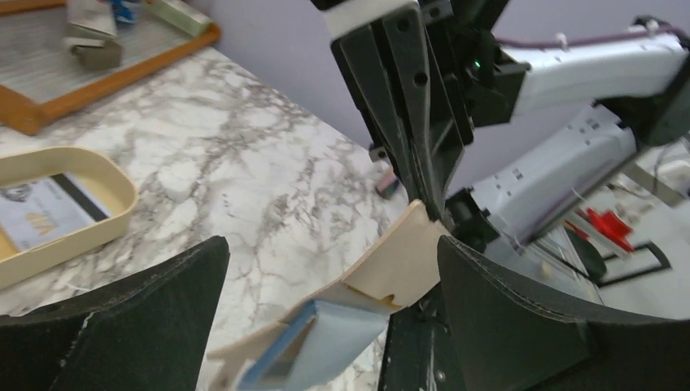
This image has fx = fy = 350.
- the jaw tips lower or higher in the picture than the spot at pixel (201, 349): higher
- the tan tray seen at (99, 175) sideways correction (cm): 25 left
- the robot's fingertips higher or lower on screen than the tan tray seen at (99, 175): lower
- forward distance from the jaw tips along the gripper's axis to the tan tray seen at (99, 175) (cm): 18
